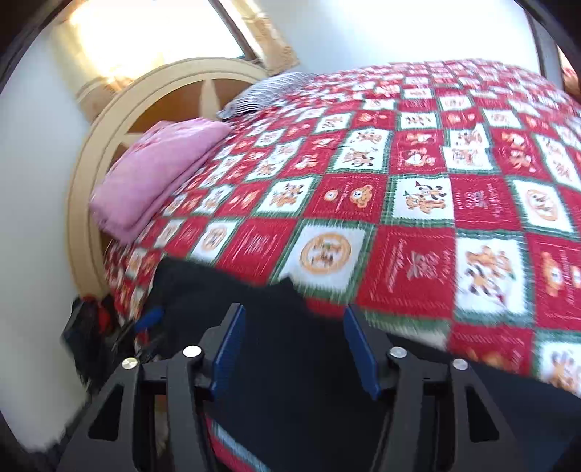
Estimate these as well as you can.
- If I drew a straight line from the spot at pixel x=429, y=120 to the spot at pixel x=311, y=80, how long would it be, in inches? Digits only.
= 42.4
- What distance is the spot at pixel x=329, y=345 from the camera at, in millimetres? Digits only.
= 155
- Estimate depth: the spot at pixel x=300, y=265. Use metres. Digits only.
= 0.234
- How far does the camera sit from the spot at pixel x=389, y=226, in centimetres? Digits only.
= 22.0
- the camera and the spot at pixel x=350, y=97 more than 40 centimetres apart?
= yes
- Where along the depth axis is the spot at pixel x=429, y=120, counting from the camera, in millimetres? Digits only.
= 323
